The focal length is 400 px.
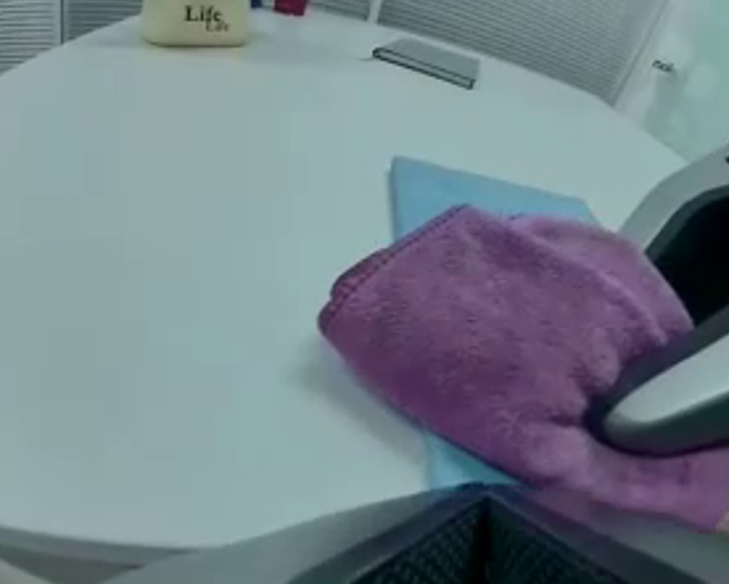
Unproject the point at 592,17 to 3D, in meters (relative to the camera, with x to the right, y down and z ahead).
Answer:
(0.830, -1.105, 1.193)

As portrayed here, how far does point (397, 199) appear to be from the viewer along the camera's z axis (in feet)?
0.731

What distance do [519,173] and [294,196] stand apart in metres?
0.195

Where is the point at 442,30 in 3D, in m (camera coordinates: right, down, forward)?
(0.235, -0.950, 1.271)

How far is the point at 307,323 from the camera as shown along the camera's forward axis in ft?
0.506

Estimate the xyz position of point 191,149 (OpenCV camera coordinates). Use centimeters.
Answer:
(-10.8, -8.4, 23.9)

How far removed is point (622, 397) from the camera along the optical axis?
0.090 m

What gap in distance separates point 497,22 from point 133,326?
5.209ft

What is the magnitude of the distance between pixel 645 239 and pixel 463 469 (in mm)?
100

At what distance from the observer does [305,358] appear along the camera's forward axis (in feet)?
0.467

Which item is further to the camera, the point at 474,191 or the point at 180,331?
the point at 474,191

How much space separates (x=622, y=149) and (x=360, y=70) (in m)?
0.398

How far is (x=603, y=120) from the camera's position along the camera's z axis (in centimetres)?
64.3

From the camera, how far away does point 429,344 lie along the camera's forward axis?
0.353ft

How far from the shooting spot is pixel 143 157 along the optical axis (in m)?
0.224

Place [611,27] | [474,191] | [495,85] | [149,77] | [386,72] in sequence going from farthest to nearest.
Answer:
1. [611,27]
2. [495,85]
3. [386,72]
4. [149,77]
5. [474,191]

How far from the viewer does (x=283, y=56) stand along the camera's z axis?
0.443 m

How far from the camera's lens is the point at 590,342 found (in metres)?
0.093

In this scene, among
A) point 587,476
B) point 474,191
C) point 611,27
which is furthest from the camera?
point 611,27

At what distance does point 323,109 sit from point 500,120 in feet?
0.727

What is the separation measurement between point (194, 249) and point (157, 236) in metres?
0.020

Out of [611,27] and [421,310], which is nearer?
[421,310]

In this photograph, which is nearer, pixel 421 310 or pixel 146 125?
pixel 421 310
